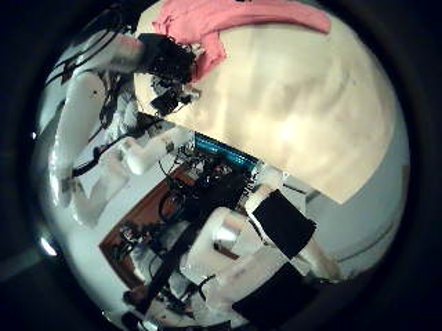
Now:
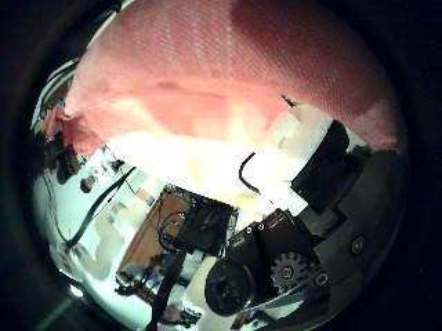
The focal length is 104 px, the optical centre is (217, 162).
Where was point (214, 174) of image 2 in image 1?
[250, 109]
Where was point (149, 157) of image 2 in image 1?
hidden
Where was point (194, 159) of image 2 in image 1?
[235, 92]
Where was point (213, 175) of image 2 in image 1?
[248, 111]
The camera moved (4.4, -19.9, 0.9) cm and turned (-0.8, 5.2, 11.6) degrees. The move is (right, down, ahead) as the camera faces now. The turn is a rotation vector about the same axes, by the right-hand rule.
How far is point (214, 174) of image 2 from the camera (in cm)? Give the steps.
In image 1: (250, 109)
Lens distortion: too large to triangulate
Depth by eye ~ 26.2 cm
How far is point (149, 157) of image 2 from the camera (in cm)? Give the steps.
In image 1: hidden, so can't triangulate
Depth by eye ~ 32.3 cm
